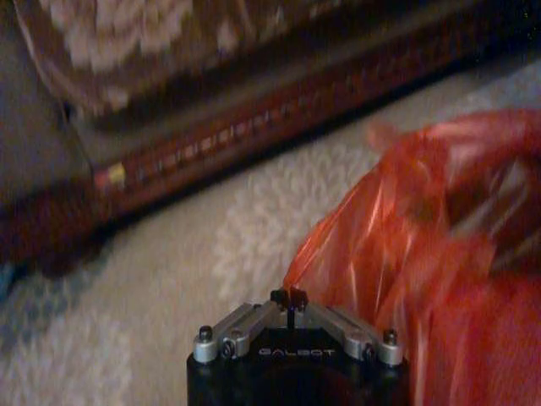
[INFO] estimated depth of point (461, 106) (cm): 72.9
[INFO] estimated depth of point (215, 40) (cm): 44.5
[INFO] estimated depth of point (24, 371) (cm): 49.0
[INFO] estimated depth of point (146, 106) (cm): 53.2
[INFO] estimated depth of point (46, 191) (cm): 52.7
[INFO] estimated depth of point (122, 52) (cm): 41.0
